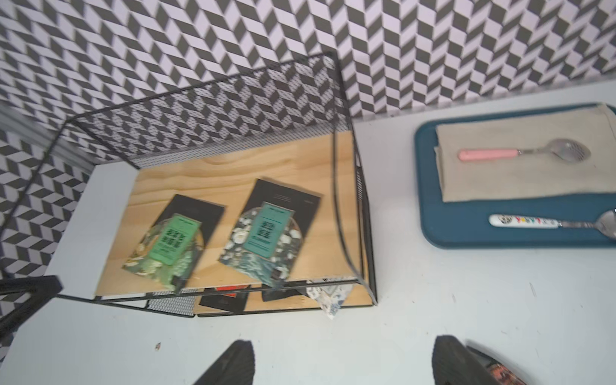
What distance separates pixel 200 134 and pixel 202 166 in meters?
0.293

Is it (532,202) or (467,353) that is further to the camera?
(532,202)

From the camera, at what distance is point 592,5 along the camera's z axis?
353mm

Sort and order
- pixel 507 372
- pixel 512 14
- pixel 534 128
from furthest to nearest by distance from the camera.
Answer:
1. pixel 534 128
2. pixel 512 14
3. pixel 507 372

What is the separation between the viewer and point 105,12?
0.381 metres

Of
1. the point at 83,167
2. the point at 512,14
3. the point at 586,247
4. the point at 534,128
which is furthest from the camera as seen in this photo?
the point at 83,167

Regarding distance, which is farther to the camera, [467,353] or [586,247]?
[586,247]

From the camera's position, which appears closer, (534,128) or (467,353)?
(467,353)

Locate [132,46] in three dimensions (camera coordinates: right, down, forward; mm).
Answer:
(-282, -220, 421)

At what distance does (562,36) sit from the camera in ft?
1.268

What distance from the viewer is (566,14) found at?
0.363m

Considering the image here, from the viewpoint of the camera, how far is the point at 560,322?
296 mm

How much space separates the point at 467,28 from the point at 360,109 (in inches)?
8.04

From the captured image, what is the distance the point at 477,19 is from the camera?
370 millimetres

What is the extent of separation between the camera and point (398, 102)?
49.5cm

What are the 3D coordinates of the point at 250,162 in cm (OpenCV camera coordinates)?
(-6.8, -3.3, 30.4)

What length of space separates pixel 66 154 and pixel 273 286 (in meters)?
0.729

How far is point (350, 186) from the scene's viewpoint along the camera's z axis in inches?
10.04

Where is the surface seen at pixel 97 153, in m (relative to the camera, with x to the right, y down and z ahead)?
(-0.538, -0.092, 0.666)

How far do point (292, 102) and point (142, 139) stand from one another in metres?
0.372

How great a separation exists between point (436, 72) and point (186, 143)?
541 mm

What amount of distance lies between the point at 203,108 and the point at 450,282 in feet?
1.709

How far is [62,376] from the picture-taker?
425 mm
